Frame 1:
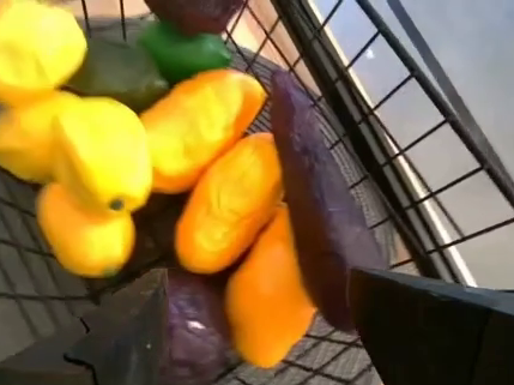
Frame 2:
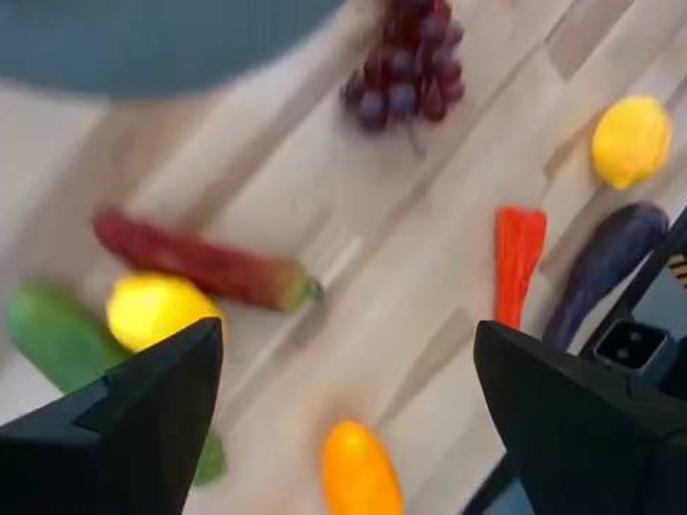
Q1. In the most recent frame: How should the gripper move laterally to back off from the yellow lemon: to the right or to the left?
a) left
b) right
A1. a

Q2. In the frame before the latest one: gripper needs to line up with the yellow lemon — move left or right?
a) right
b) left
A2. b

